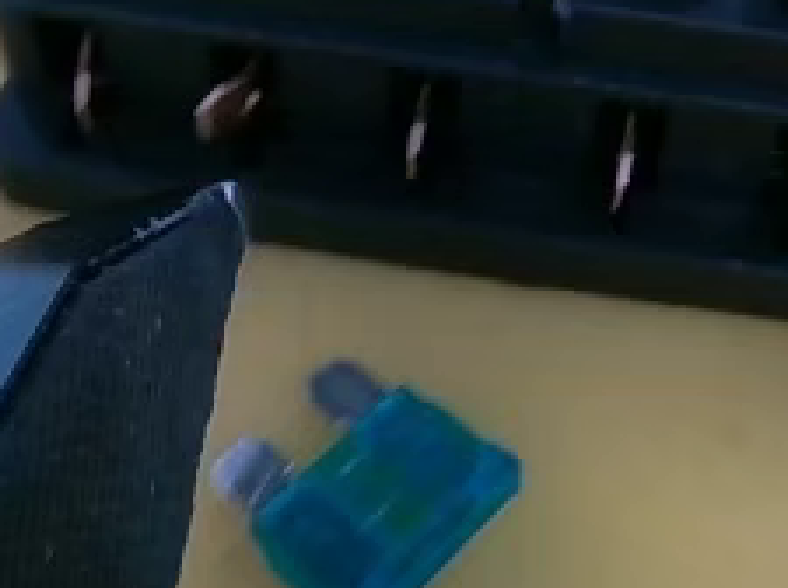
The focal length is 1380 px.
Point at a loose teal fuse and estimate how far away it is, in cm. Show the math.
Location: (365, 516)
Edges: (274, 570), (440, 404)
Apparent size = √((440 − 274)² + (570 − 404)²) = 235 px
Real size ≈ 1.9 cm
Distance from the camera = focal length × real size / apparent size = 1380 × 1.9 / 235 = 11.2 cm
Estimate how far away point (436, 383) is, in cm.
12.3
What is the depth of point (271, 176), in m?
0.123
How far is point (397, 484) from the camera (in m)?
0.110
